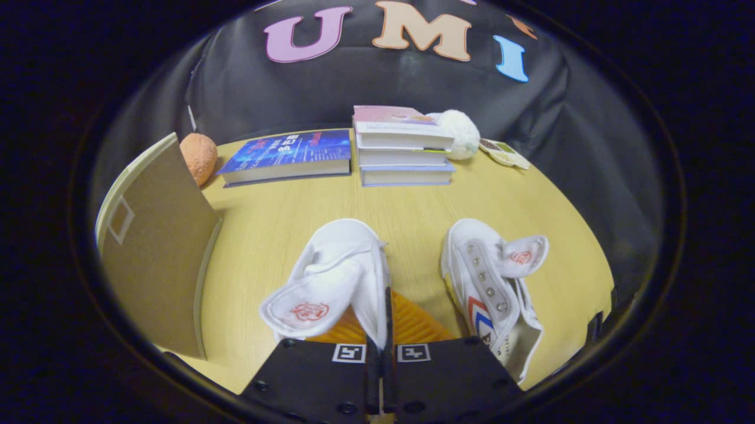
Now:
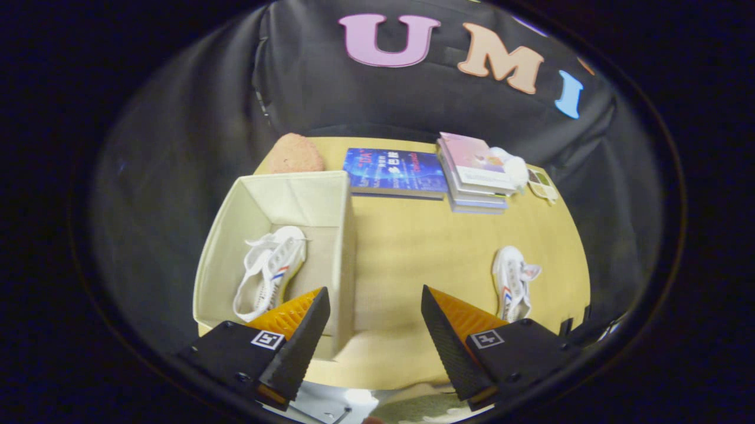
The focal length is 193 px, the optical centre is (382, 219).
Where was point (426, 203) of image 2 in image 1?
[324, 181]
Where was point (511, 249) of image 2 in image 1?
[470, 224]
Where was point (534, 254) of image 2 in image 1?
[519, 232]
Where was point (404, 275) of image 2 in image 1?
[265, 285]
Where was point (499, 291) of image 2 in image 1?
[464, 306]
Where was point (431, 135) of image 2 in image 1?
hidden
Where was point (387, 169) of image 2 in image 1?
[277, 149]
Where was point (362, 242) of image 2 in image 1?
[223, 238]
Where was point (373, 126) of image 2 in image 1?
[291, 123]
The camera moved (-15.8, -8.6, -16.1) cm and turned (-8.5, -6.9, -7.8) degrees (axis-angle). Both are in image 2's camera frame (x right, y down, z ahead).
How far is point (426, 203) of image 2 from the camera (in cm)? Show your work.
Match in image 1: (324, 181)
Lens distortion: too large to triangulate
Depth ~ 47.2 cm
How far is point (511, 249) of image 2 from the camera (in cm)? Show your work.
Match in image 1: (470, 224)
Lens distortion: too large to triangulate
Depth ~ 35.7 cm
